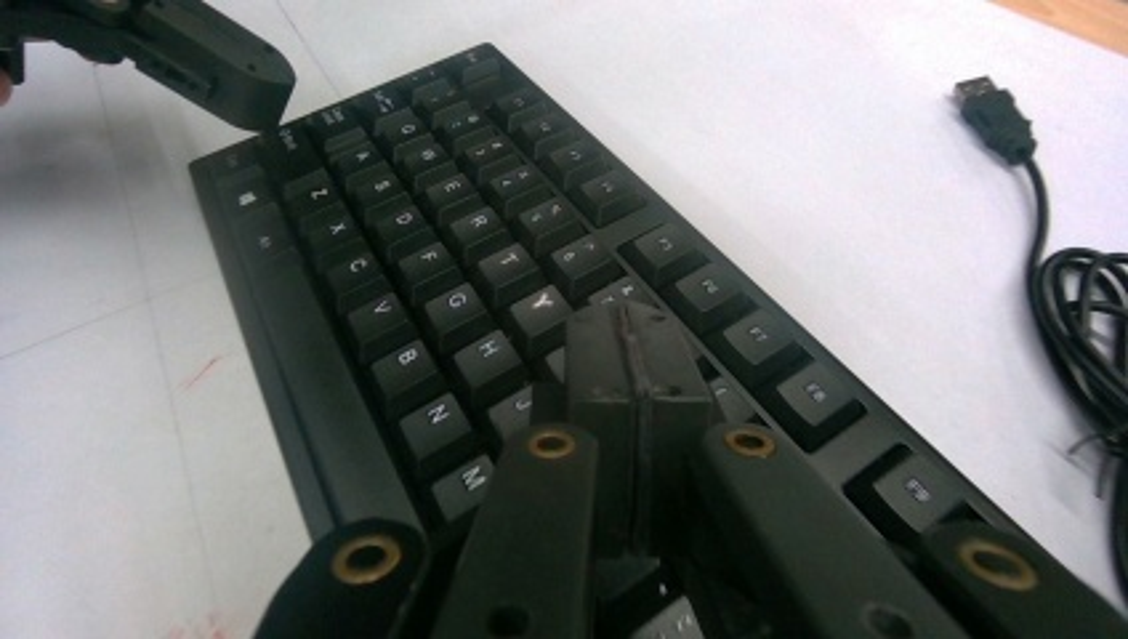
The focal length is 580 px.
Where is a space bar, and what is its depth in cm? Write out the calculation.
Position in the image: (365, 493)
Opposite edges: (298, 419), (358, 392)
Apparent size = √((358 − 298)² + (419 − 392)²) = 66 px
Physical size ≈ 1.6 cm
Distance = focal length × physical size / apparent size = 580 × 1.6 / 66 = 14.1 cm
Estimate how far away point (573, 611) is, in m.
0.05
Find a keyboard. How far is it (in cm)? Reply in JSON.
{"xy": [429, 219], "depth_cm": 18.4}
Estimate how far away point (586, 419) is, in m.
0.08
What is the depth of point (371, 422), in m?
0.14
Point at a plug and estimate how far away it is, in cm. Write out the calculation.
Position in the image: (988, 110)
Opposite edges: (979, 133), (1014, 104)
Apparent size = √((1014 − 979)² + (133 − 104)²) = 45 px
Physical size ≈ 1.6 cm
Distance = focal length × physical size / apparent size = 580 × 1.6 / 45 = 20.6 cm
